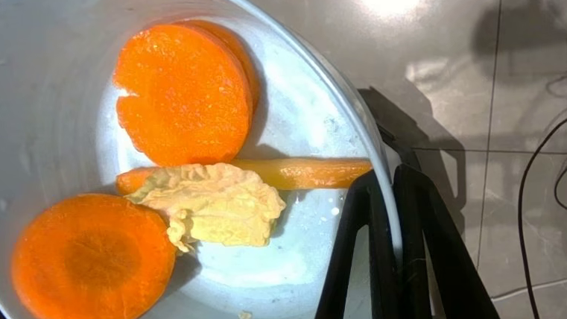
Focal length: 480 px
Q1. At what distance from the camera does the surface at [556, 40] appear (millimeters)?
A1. The camera is 940 mm from the surface at [556, 40].

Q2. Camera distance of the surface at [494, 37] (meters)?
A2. It's roughly 0.979 m from the lens.

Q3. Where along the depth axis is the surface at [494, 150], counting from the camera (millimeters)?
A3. It's about 1053 mm away.

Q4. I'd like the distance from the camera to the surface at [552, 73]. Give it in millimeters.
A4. That's 961 mm.

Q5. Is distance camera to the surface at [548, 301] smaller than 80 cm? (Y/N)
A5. N

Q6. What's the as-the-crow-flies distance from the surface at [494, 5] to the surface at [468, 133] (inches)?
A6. They're about 10.7 in apart.

